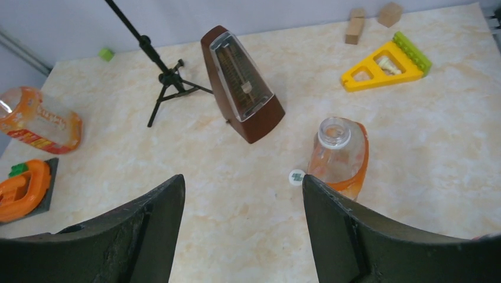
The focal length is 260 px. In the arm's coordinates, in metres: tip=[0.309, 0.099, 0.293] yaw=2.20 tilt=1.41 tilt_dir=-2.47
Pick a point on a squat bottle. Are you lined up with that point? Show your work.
Squat bottle: at (340, 150)
Going straight down, the gripper lands at: (295, 248)
Gap right in the image ≈ 0.068 m
Gap up in the image ≈ 0.063 m
Image right, in the arm's axes = (cos(yaw), sin(yaw)) = (cos(2.20), sin(2.20)) = (-0.589, 0.808)
Image up, in the arm's axes = (-sin(yaw), cos(yaw)) = (-0.808, -0.589)
Move = gap right · image right + gap up · image up = 0.068 · (-0.589, 0.808) + 0.063 · (-0.808, -0.589) = (-0.091, 0.018) m
Target = tip + move = (0.309, 0.099) + (-0.091, 0.018) = (0.218, 0.117) m
Distance to move = √((-0.091)² + 0.018²) = 0.093 m
Lined up (within 0.02 m)? 0.093 ≥ 0.02, so no
